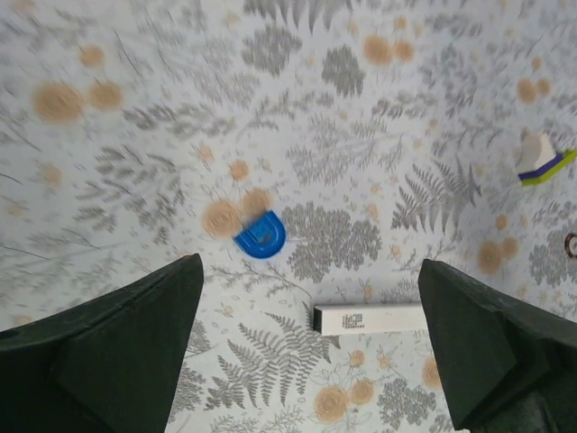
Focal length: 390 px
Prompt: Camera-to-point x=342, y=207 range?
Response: About 45.1 cm

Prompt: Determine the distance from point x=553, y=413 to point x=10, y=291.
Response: About 40.3 cm

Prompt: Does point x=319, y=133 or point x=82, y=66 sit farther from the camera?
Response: Point x=319, y=133

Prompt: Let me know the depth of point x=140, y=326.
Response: About 10.1 cm

